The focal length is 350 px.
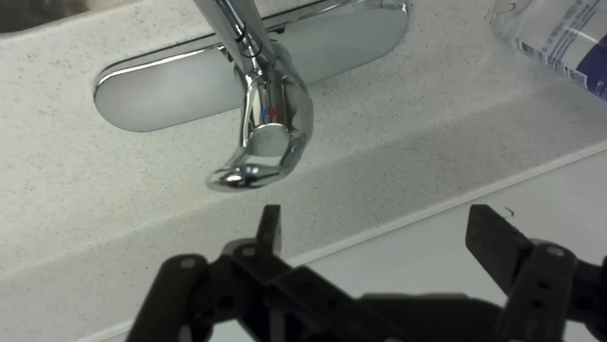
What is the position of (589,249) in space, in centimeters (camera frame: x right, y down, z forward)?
(23.4, 6.4, 28.7)

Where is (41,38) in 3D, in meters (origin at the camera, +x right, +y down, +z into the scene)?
(-0.172, -0.087, 0.226)

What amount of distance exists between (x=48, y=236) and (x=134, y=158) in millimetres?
126

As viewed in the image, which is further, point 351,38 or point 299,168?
point 299,168

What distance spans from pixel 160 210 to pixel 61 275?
0.112 metres

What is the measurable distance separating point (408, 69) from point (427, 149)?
89 millimetres

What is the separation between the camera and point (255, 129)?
0.191 metres

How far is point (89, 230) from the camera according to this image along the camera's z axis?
34.8 cm

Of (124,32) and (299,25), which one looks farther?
(299,25)

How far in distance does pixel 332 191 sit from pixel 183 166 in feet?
0.487

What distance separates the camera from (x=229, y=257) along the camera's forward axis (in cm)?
11.4

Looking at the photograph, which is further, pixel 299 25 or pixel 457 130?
pixel 457 130

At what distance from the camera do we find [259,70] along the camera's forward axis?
0.222 meters

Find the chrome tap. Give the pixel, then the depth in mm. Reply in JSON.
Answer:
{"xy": [274, 88], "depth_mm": 214}

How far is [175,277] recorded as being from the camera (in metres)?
0.101

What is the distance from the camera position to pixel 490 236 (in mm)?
139

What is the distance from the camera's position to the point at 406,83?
34.6cm

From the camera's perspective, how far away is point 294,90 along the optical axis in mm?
216
